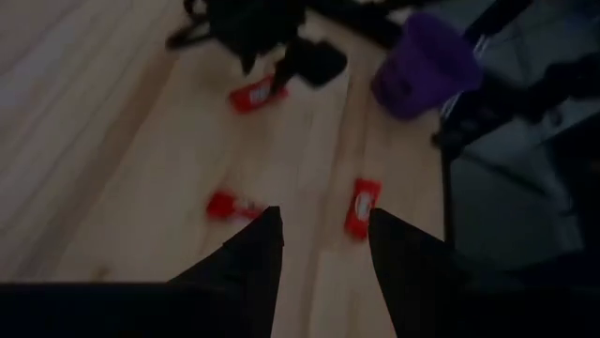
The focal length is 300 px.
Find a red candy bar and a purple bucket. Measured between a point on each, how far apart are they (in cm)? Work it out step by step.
Red candy bar: at (367, 188), depth ≈ 43.1 cm
Purple bucket: at (429, 69), depth ≈ 43.2 cm
Gap across the image ≈ 19.1 cm
Depth gap = 43.2 − 43.1 = 0.1 cm
Distance = √(gap across the image² + depth gap²) = √(19.1² + 0.1²) = 19.1 cm
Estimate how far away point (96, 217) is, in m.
0.301
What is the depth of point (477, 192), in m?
1.854
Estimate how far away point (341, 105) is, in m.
0.496
